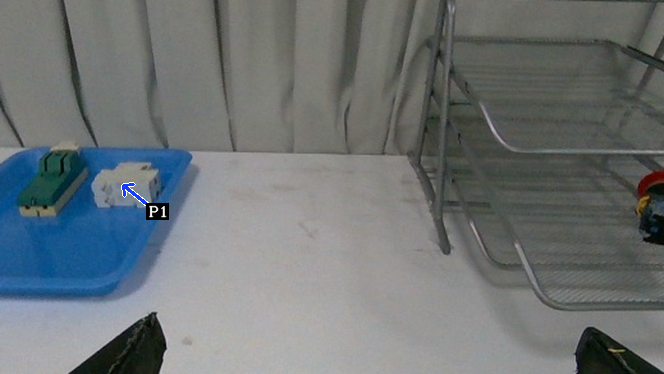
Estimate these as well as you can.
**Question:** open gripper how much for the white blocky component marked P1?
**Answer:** 3.3 inches.

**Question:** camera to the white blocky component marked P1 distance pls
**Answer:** 25.4 inches.

